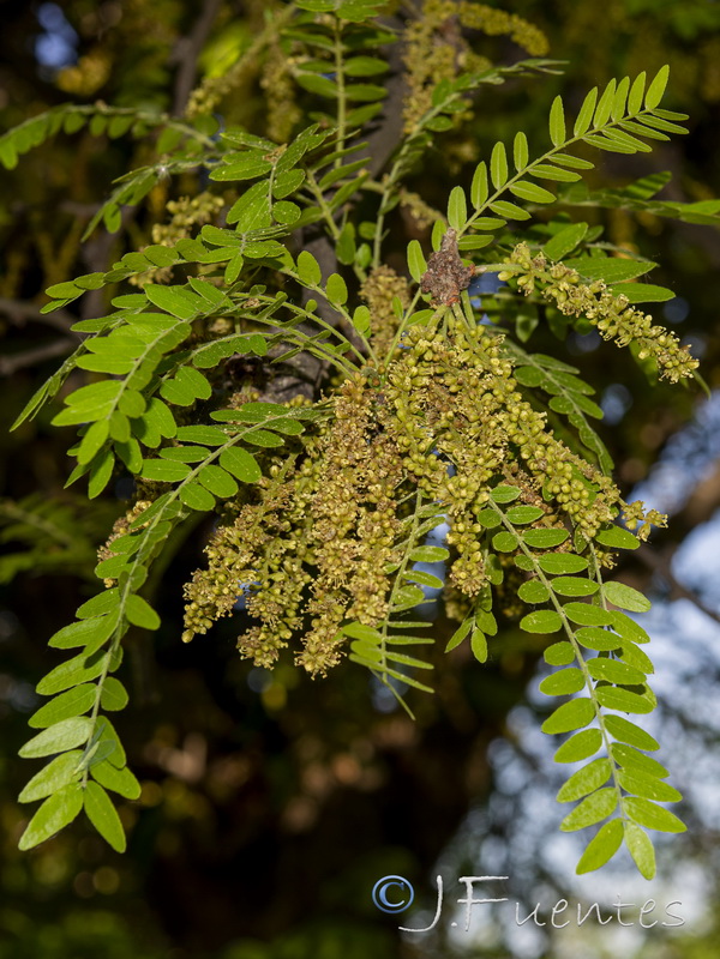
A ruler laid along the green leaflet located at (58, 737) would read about 2.1 centimeters.
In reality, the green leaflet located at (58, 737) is 0.7 centimeters wide.
